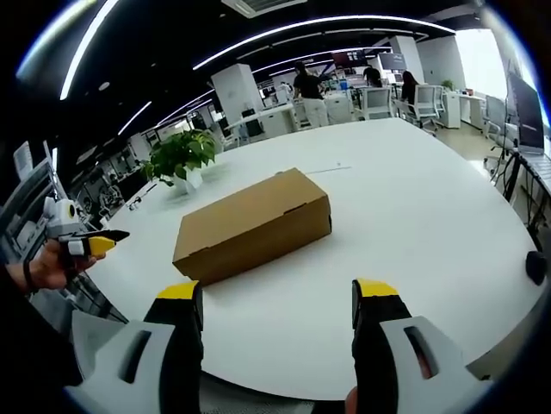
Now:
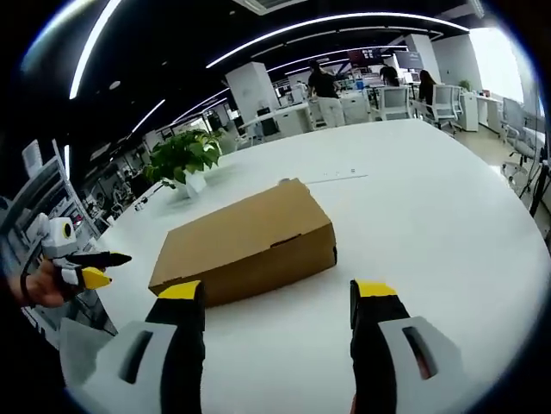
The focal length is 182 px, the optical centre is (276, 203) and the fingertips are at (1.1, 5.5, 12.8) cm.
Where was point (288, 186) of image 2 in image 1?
[288, 173]
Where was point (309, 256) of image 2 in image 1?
[306, 226]
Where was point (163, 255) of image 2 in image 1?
[181, 235]
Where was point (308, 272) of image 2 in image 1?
[308, 240]
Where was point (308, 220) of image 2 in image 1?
[306, 196]
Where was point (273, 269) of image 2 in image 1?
[274, 240]
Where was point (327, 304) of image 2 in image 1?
[325, 268]
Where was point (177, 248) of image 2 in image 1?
[194, 228]
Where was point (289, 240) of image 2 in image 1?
[297, 208]
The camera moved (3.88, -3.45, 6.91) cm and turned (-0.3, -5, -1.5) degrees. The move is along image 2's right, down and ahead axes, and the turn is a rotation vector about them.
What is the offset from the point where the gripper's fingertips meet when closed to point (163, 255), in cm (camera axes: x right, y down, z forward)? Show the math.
Same point in image 1: (181, 235)
Lens distortion: too large to triangulate
Estimated depth ≈ 27.5 cm
Right of the camera ≈ -20.7 cm
Down from the camera ≈ 9.5 cm
From the fingertips = (right, down, depth) - fingertips = (-20.7, 9.5, 27.5) - (1.1, 5.5, 12.8) = (-21.8, 4.0, 14.7) cm
Between the fingers? no
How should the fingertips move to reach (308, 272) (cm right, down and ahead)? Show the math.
Same point in image 1: (308, 240)
Lens distortion: too large to triangulate
Estimated depth ≈ 25.3 cm
Right of the camera ≈ 4.8 cm
Down from the camera ≈ 10.1 cm
From the fingertips = (right, down, depth) - fingertips = (4.8, 10.1, 25.3) - (1.1, 5.5, 12.8) = (3.7, 4.6, 12.5) cm
Between the fingers? no
